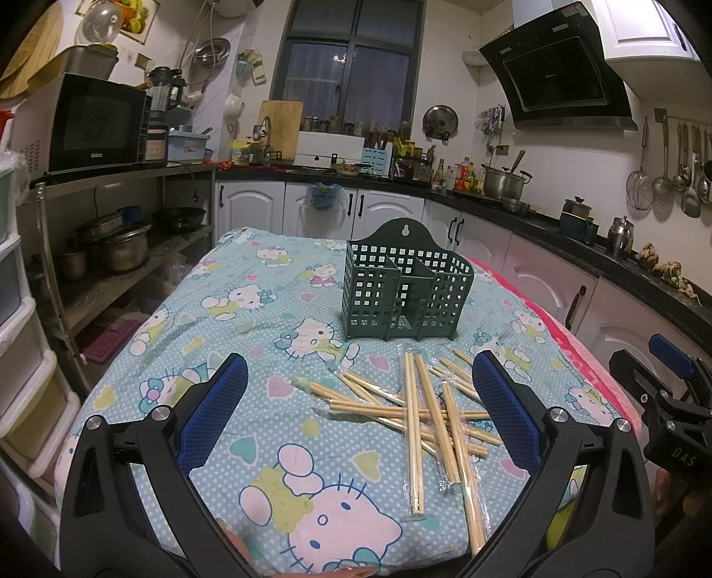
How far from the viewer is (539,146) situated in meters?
1.208

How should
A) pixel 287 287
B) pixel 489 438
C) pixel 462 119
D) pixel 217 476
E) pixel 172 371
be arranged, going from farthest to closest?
pixel 462 119 > pixel 287 287 > pixel 172 371 > pixel 489 438 > pixel 217 476

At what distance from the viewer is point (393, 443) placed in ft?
0.719

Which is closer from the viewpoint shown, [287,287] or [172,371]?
[172,371]

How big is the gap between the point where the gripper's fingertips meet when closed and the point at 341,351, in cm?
22.2

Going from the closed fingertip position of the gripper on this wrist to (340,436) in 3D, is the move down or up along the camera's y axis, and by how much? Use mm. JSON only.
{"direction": "down", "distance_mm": 107}

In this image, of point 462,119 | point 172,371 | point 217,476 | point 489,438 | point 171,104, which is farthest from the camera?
point 462,119

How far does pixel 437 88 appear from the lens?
1.741m

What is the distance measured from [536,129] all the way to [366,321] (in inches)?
66.27

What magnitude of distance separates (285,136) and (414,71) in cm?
119.8

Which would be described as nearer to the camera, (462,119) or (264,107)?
(264,107)

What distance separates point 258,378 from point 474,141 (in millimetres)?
2330

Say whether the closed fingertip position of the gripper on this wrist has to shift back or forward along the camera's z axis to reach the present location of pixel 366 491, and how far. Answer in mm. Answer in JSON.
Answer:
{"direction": "forward", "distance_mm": 41}

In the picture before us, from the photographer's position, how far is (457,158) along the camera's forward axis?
1.968 m

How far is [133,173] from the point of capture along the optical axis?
61.3 cm

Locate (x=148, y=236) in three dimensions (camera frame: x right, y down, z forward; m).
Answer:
(-1.009, -0.226, 1.046)

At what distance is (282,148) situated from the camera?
179.9 centimetres

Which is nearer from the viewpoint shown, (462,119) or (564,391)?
(564,391)

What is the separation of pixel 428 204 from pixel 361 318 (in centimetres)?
134.1

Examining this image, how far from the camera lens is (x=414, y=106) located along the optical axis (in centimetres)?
180.1

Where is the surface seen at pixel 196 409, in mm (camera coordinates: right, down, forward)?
(-49, 39, 67)

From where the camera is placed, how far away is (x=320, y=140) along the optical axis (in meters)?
1.855

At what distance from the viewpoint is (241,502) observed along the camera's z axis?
0.143 meters

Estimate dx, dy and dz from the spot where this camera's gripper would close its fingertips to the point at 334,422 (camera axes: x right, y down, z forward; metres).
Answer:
(-0.020, 0.099, 0.108)

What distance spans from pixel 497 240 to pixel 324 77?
1.922 meters

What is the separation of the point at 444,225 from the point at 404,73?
1.525 meters

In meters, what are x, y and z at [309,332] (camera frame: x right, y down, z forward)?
(-0.064, 0.069, 0.374)
